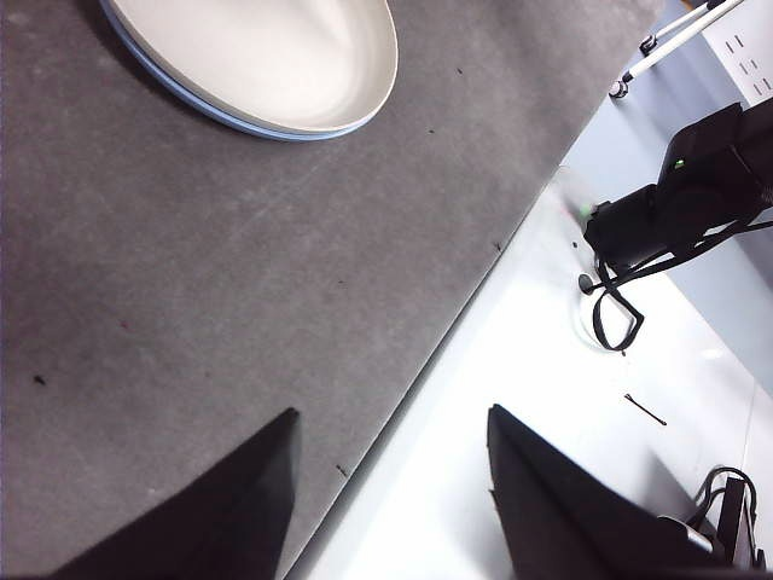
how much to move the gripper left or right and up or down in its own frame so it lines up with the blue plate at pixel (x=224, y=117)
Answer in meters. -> Left: 0.102 meters; up: 0.053 meters
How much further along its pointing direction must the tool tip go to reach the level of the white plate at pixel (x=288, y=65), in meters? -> 0.297 meters
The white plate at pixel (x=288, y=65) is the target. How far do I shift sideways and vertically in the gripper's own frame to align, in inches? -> Left: 2.9 inches; up: 3.3 inches
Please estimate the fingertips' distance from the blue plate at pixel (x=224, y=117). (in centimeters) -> 26.1 centimeters
